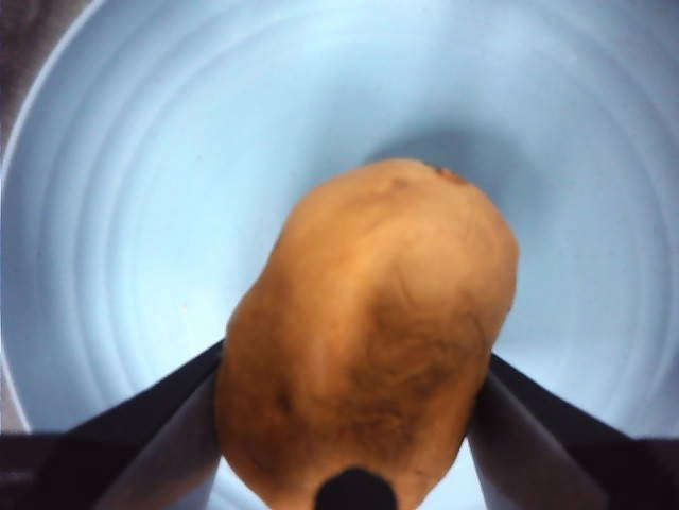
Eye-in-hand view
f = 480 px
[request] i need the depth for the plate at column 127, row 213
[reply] Estimated at 13.8 centimetres.
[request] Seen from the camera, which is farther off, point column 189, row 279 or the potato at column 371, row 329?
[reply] It's point column 189, row 279.
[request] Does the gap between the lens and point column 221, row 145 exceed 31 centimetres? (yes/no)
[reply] no
